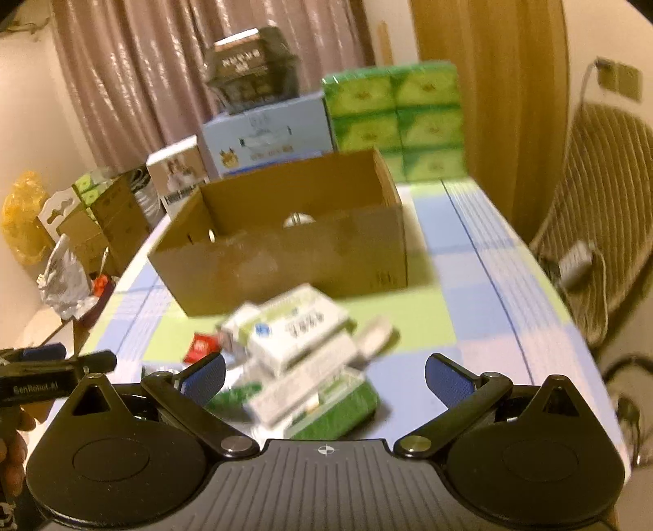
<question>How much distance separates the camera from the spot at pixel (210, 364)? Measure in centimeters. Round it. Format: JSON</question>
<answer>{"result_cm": 11}</answer>
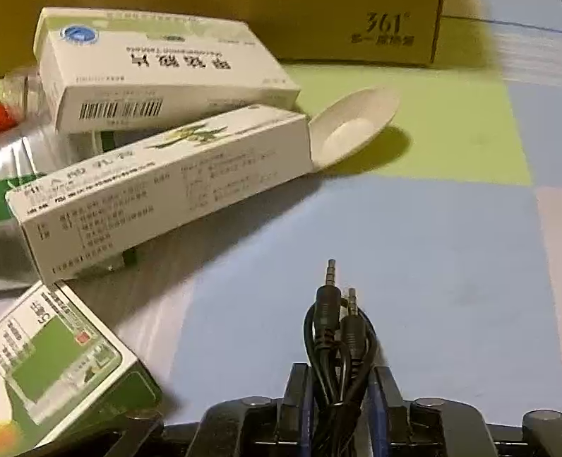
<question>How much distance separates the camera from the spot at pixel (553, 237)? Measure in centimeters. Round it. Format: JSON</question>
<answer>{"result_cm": 21}</answer>
